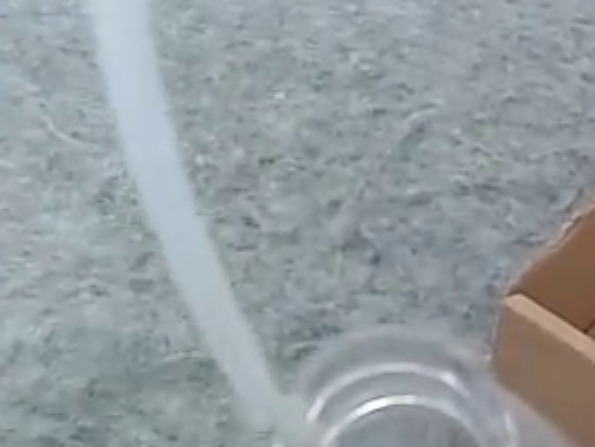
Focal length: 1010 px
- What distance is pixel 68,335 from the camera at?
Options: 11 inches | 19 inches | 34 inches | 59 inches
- 11 inches
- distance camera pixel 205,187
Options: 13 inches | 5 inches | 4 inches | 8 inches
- 13 inches
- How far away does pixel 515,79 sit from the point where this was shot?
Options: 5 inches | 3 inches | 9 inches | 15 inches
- 15 inches
